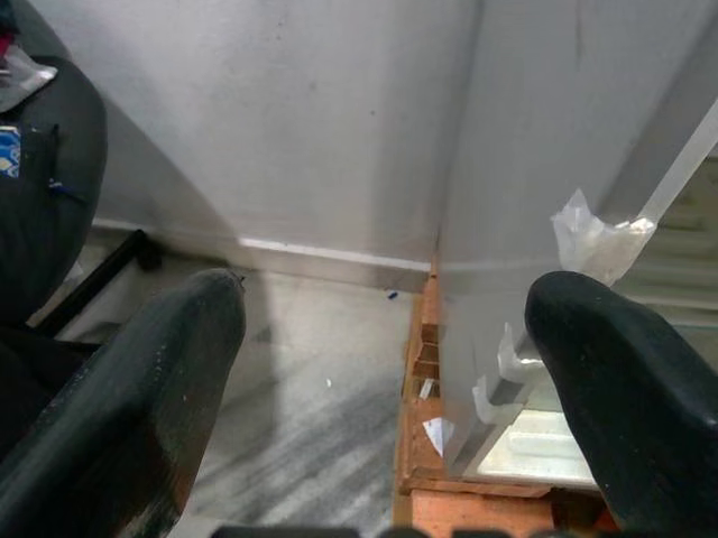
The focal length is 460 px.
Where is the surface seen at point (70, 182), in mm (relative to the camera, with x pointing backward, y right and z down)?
(-530, -340, -102)

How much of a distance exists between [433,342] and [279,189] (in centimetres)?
38.4

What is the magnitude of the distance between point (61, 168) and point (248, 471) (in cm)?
53.7

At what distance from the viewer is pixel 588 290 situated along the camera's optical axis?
84 mm

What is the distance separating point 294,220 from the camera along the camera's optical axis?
2.925 feet

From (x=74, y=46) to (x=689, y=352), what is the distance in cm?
84.7

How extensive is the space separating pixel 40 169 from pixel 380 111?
440mm

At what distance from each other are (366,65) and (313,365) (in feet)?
1.77

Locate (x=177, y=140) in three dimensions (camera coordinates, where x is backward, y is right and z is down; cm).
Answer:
(-78.5, -31.8, -22.2)

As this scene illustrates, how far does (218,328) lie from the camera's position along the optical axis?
3.35 inches

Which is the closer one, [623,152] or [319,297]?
[623,152]

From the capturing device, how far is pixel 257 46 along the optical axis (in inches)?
25.06

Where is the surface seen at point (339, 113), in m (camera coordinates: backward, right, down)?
(-0.699, -0.036, -0.238)

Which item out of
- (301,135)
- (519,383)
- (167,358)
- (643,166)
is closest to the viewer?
(167,358)

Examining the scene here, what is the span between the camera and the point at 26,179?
47.8 cm

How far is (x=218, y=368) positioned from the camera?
0.09 metres

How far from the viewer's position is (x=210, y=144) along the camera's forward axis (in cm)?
78.1

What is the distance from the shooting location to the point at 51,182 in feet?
1.66

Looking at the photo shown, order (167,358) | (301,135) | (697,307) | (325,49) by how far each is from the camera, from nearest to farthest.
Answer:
(167,358) < (697,307) < (325,49) < (301,135)

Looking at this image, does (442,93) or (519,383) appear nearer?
(519,383)

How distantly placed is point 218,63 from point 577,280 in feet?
2.29

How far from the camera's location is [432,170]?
756 mm
